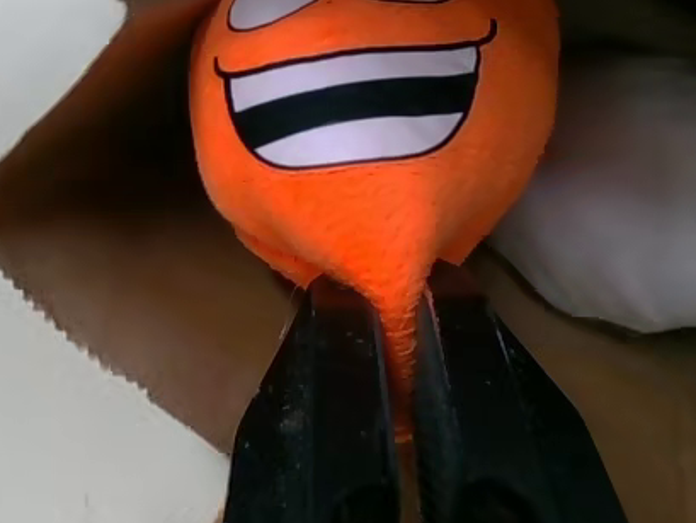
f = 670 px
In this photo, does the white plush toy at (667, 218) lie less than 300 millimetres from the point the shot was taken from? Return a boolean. true
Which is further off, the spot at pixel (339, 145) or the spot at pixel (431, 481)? the spot at pixel (339, 145)
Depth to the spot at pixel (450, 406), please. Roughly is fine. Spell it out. sixty-nine millimetres
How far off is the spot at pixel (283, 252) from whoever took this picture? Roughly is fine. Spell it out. one hundred five millimetres
